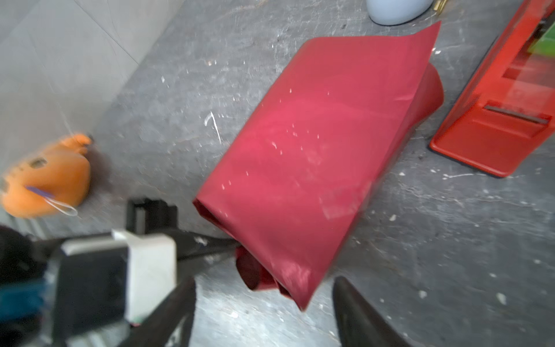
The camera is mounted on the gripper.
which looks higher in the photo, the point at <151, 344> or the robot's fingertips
The robot's fingertips
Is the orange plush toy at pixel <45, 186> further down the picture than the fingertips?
No
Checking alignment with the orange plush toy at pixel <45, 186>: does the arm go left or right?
Left
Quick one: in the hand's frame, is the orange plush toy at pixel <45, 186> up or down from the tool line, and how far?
2.8 inches down
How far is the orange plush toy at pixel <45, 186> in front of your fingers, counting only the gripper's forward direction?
8.6 inches
